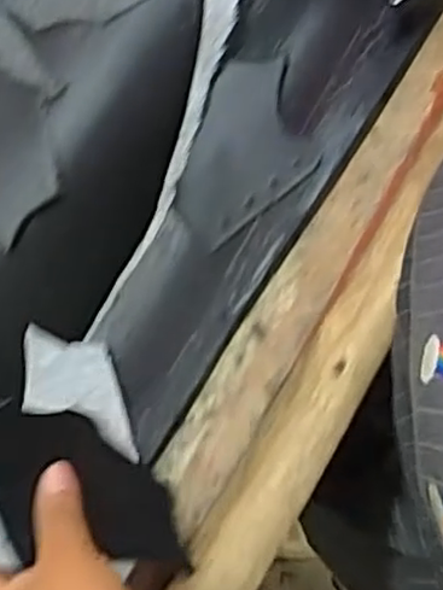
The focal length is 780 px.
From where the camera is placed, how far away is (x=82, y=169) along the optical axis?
49.4 centimetres

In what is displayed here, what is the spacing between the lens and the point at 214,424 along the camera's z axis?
491mm

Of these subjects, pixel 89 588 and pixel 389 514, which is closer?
pixel 89 588

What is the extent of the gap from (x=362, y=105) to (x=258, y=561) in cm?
27.8

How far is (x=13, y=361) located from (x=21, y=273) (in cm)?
5.4

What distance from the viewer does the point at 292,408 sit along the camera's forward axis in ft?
1.513

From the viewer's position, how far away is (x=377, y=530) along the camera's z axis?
560mm

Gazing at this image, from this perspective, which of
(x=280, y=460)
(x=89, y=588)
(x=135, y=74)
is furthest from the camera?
(x=135, y=74)

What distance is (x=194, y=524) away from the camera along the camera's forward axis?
1.571 feet

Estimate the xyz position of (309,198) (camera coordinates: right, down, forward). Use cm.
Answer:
(5.5, -6.2, 49.5)

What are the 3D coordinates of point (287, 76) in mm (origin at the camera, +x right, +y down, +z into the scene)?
(46, -151, 527)

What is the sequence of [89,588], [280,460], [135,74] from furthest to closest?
[135,74], [280,460], [89,588]

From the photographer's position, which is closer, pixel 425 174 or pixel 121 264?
pixel 425 174

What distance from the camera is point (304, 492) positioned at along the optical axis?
1.448 feet

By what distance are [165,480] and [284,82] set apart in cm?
26.9

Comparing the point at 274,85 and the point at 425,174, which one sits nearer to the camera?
the point at 425,174

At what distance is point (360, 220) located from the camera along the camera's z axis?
50.0 cm

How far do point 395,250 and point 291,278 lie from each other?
69 millimetres

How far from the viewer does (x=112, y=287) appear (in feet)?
1.675

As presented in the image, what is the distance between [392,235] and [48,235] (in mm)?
212

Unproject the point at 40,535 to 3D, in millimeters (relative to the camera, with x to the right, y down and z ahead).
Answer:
(-88, 114, 398)

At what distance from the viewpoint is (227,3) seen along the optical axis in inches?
19.86

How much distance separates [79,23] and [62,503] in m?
0.304
